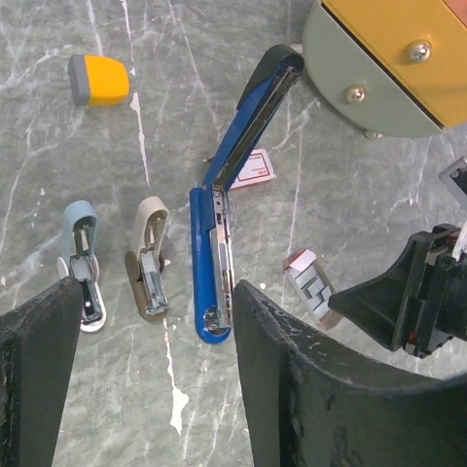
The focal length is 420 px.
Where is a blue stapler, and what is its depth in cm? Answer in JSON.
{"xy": [278, 70], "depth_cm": 32.2}
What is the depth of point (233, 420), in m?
0.39
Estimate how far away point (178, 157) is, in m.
0.43
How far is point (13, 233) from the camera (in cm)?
34.4
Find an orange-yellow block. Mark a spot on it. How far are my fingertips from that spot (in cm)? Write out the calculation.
Where the fingertips would meet: pixel (155, 285), depth ~ 14.9 cm
Orange-yellow block: pixel (97, 73), depth ~ 38.8 cm
Ahead = object depth - fingertip depth = 38.8 - 14.9 = 23.9 cm
Right of the fingertips ~ -6.4 cm
Down from the fingertips ~ -16.8 cm
Straight-line distance = sqrt(ahead**2 + right**2 + down**2) = sqrt(23.9**2 + (-6.4)**2 + (-16.8)**2) = 29.9 cm
